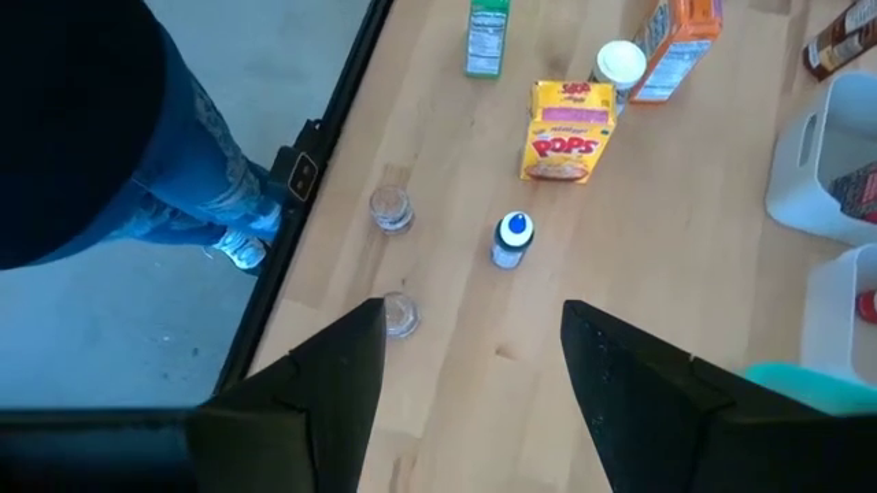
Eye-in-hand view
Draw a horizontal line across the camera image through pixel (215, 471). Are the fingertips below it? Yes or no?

no

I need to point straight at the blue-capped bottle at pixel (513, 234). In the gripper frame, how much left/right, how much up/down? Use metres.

right: 0.054 metres, down: 0.070 metres

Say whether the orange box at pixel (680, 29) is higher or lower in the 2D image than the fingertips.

higher

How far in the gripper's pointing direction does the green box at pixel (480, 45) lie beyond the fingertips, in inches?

approx. 16.7 inches

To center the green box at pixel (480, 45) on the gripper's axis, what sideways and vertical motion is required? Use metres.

right: 0.036 metres, up: 0.088 metres

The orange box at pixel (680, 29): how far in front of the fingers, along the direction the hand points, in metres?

approx. 0.346 metres

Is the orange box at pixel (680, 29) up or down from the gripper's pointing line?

up

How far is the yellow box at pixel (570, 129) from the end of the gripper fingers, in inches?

approx. 12.7 inches

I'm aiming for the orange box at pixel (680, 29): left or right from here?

right

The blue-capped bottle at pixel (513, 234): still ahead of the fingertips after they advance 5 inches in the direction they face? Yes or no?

yes

